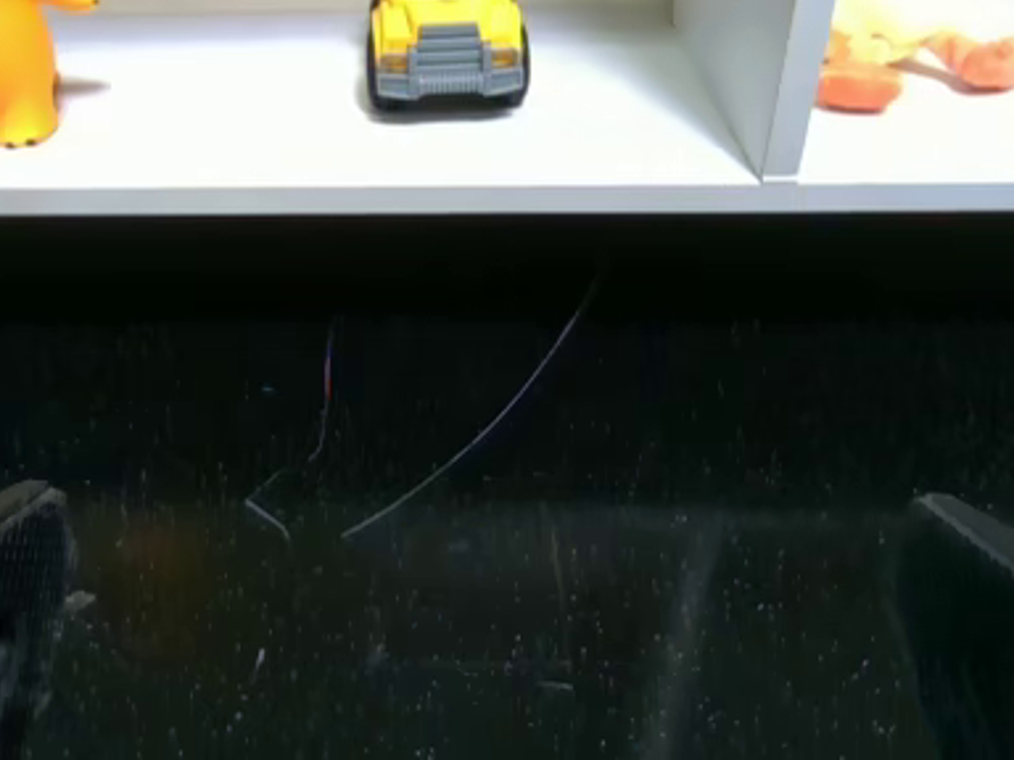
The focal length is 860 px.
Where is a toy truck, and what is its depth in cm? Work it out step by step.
Position in the image: (444, 30)
Endpoints: (373, 1), (513, 1)
Size in the image = 513 - 373 = 140 px
Real size ≈ 5.3 cm
Distance = focal length · real size / size in the image = 860 · 5.3 / 140 = 32.6 cm
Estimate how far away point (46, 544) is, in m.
0.10
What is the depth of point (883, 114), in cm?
32.2
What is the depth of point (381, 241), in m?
0.46
